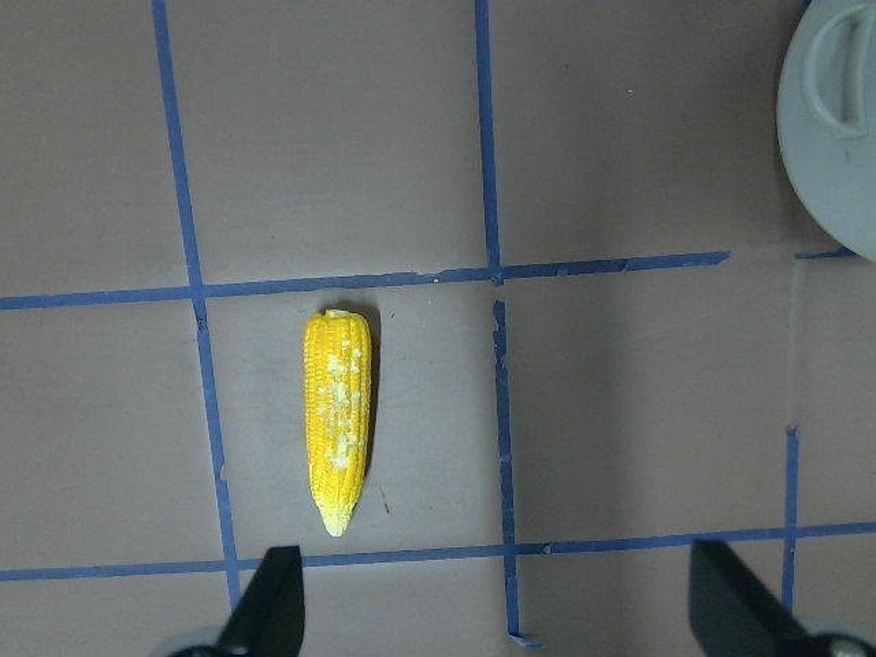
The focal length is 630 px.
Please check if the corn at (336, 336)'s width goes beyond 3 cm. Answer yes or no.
yes

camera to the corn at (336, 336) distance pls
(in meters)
roughly 0.469 m

